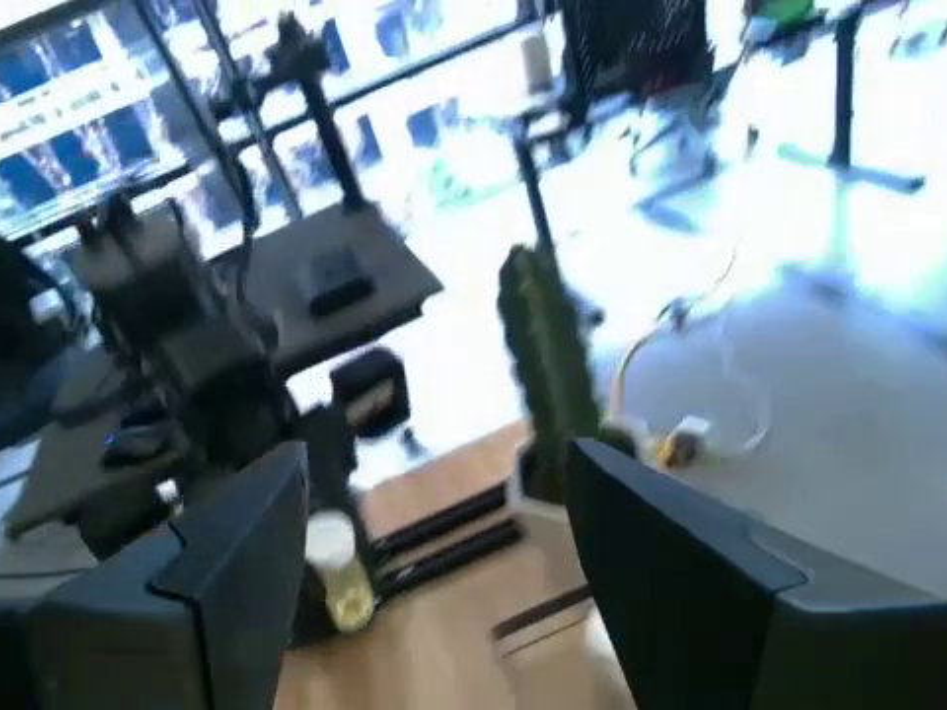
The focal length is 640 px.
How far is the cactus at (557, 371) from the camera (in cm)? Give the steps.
True size ~ 5.8 cm
Opposite edges: (518, 377), (589, 367)
Size in the image = sqrt((589 - 518)**2 + (377 - 367)**2) = 72 px
Depth = focal length * true size / size in the image = 640 * 5.8 / 72 = 51.6 cm
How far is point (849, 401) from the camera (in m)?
1.78
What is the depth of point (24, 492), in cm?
105.9
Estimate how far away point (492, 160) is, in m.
3.77
